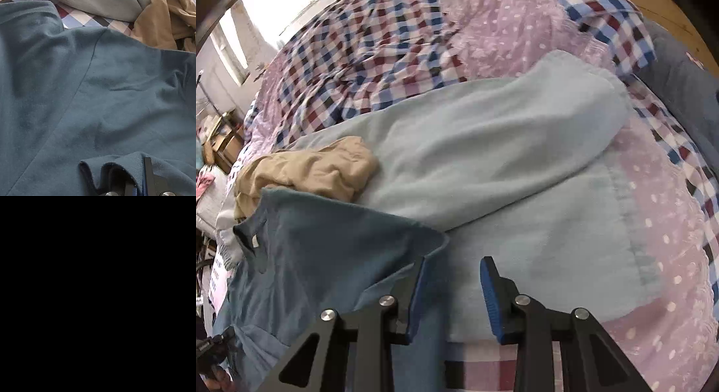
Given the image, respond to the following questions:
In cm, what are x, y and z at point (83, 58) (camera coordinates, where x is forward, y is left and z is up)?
(16.8, 1.6, 4.0)

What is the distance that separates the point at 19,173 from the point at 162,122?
163mm

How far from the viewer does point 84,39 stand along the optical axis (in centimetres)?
16.7

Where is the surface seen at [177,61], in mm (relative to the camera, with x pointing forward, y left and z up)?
(218, -110, 55)

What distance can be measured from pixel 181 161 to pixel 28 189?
174 mm

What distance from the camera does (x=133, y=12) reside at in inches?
9.57

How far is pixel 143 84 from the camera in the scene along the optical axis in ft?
0.656

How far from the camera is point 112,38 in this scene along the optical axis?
198 millimetres

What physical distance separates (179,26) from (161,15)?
0.044 m

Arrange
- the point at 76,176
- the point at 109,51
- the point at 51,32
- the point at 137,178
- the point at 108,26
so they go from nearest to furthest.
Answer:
the point at 137,178, the point at 76,176, the point at 51,32, the point at 109,51, the point at 108,26

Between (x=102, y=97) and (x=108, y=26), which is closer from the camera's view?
(x=102, y=97)

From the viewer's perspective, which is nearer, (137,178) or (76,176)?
(137,178)

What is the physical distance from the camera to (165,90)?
0.669ft

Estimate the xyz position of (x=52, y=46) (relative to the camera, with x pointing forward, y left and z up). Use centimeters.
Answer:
(12.9, 3.8, 4.1)

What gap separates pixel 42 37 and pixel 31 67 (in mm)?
25

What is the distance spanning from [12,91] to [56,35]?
5.6 centimetres

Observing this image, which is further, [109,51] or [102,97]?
[109,51]

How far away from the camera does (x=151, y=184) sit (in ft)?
0.261

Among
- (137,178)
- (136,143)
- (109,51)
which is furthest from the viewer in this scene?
(109,51)

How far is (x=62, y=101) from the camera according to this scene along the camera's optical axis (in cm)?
13.4

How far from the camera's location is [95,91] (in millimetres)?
160

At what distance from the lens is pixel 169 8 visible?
0.237 m

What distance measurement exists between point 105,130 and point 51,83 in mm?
60
